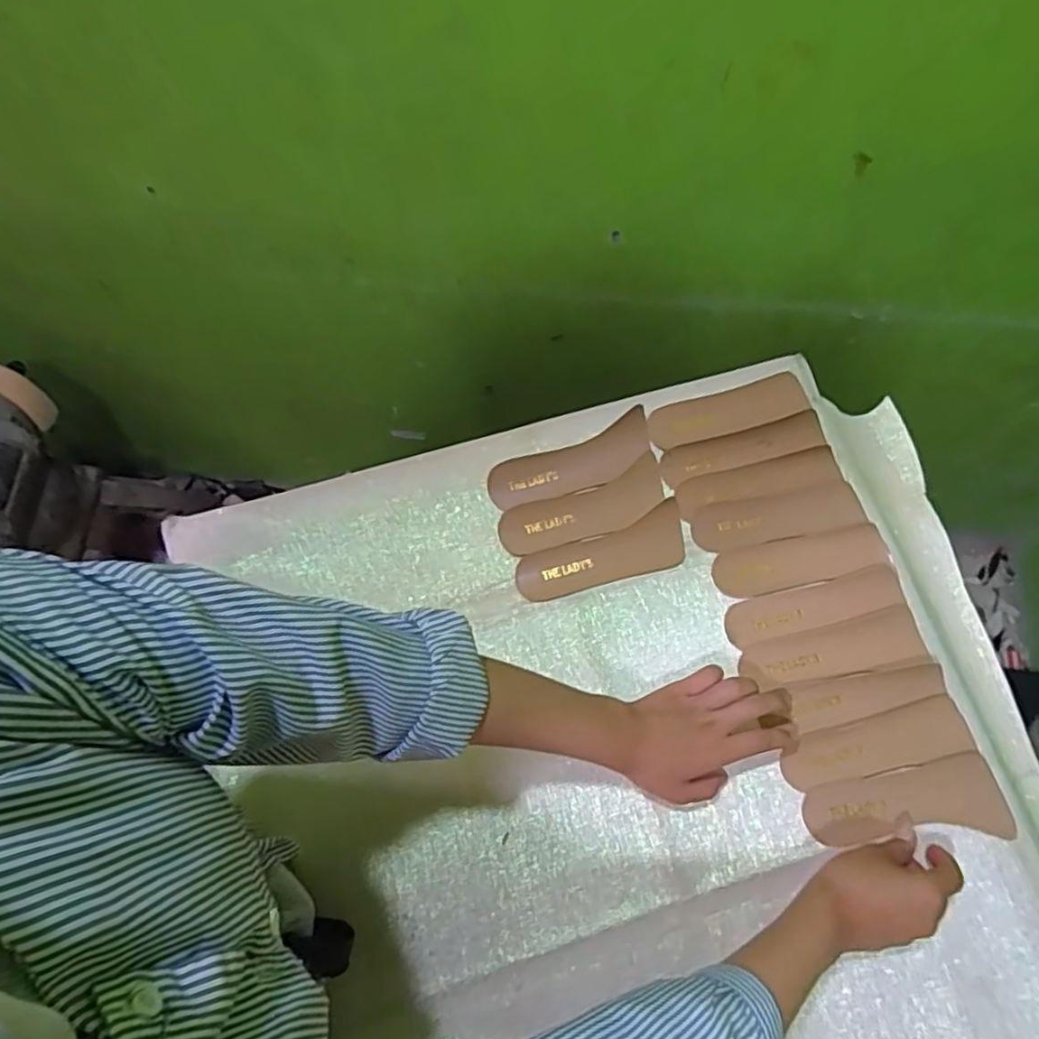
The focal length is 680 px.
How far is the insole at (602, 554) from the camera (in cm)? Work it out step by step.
Edge pixels: (518, 592), (682, 525)
Physical size ≈ 15.6 cm
Apparent size = √((682 − 518)² + (592 − 525)²) = 177 px
Distance from the camera = focal length × physical size / apparent size = 680 × 15.6 / 177 = 59.9 cm
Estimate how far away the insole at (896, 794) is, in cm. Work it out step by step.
Edge pixels: (802, 807), (1004, 797)
Physical size ≈ 15.7 cm
Apparent size = √((1004 − 802)² + (807 − 797)²) = 202 px
Distance from the camera = focal length × physical size / apparent size = 680 × 15.7 / 202 = 52.9 cm
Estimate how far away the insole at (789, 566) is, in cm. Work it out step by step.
Edge pixels: (714, 580), (884, 544)
Physical size ≈ 15.3 cm
Apparent size = √((884 − 714)² + (580 − 544)²) = 174 px
Distance from the camera = focal length × physical size / apparent size = 680 × 15.3 / 174 = 59.8 cm
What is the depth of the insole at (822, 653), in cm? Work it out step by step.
Edge pixels: (738, 668), (920, 633)
Physical size ≈ 15.5 cm
Apparent size = √((920 − 738)² + (668 − 633)²) = 185 px
Distance from the camera = focal length × physical size / apparent size = 680 × 15.5 / 185 = 57.0 cm
